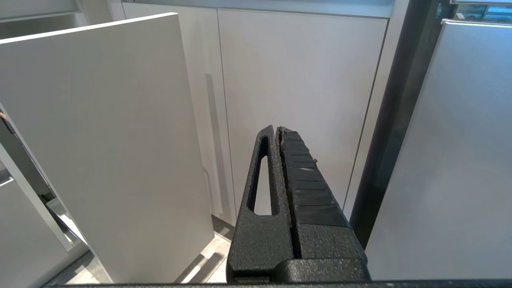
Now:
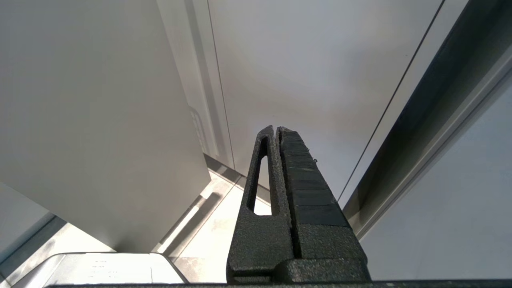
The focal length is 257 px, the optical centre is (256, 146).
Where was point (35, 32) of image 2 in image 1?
[115, 97]
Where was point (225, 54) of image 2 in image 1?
[235, 121]
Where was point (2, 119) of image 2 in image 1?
[80, 151]
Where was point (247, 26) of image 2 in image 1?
[252, 100]
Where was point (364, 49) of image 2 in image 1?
[333, 112]
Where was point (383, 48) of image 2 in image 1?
[345, 111]
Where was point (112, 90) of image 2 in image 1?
[151, 141]
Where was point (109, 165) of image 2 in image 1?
[136, 202]
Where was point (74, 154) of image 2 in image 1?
[114, 187]
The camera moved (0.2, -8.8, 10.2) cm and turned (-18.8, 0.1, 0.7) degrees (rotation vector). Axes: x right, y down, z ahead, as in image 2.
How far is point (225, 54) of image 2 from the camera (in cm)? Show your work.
Match in image 1: (235, 121)
Lens distortion: small
Corrected for the turn = (235, 121) rotated by (18.8, -0.1, -0.7) degrees = (232, 30)
Disparity in y = 30 - 54 = -24 px
Pixels from centre = 30 - 146 = -116 px
Depth = (focal length * move down - pixels from centre * move ahead) / disparity = (257 * (-8.8) - (-116) * 10.2) / (-24) = (-2261.6 - (-1183.2)) / (-24) = -1078.4 / (-24) = 44.9 cm
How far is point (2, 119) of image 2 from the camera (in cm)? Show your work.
Match in image 1: (80, 151)
Lens distortion: small
Corrected for the turn = (80, 151) rotated by (18.8, -0.1, -0.7) degrees = (70, 66)
Disparity in x = 70 - 2 = 68 px
Pixels from centre = 70 - 256 = -186 px
Depth = (focal length * move right - pixels from centre * move ahead) / disparity = (257 * 0.2 - (-186) * 10.2) / 68 = (51.4 - (-1897.2)) / 68 = 1948.6 / 68 = 28.7 cm
